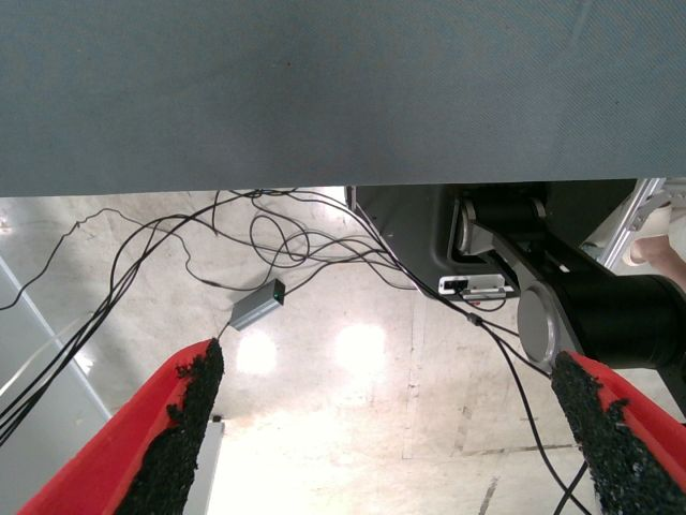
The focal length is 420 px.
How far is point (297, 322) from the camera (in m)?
1.604
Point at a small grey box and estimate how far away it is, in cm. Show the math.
Position in the image: (257, 310)
Edges: (229, 322), (284, 288)
Apparent size = √((284 - 229)² + (322 - 288)²) = 65 px
Physical size ≈ 22.5 cm
Distance = focal length × physical size / apparent size = 420 × 22.5 / 65 = 145.4 cm
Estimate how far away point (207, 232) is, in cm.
131.7
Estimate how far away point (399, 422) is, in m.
2.102
